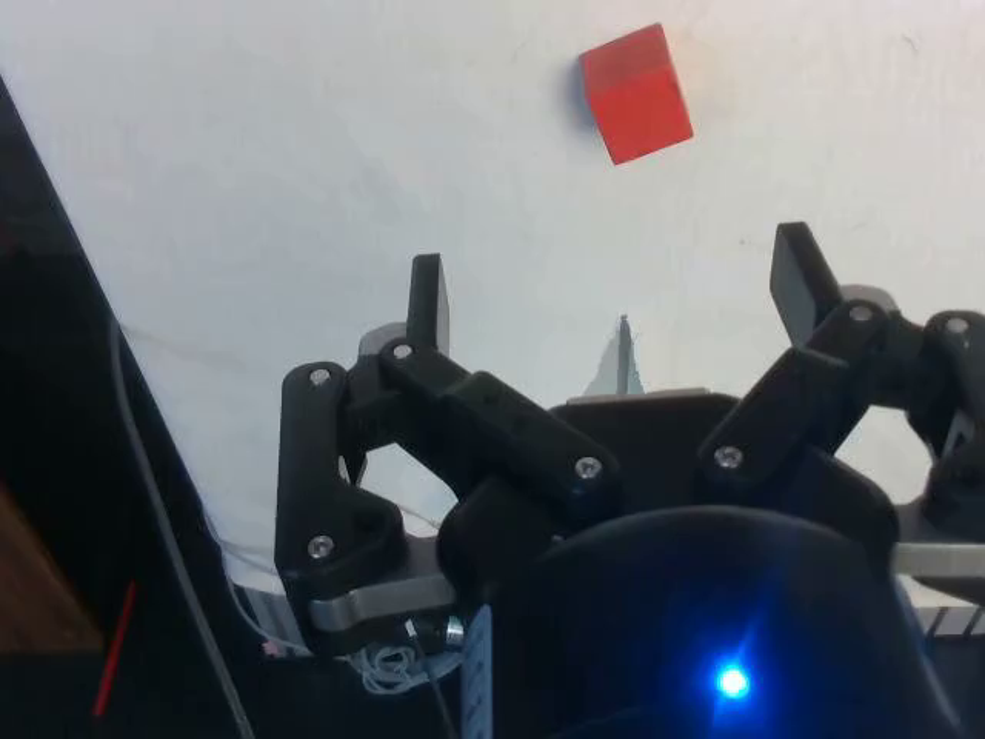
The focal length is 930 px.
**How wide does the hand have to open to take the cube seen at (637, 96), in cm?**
5 cm

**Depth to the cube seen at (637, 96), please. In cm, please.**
51 cm

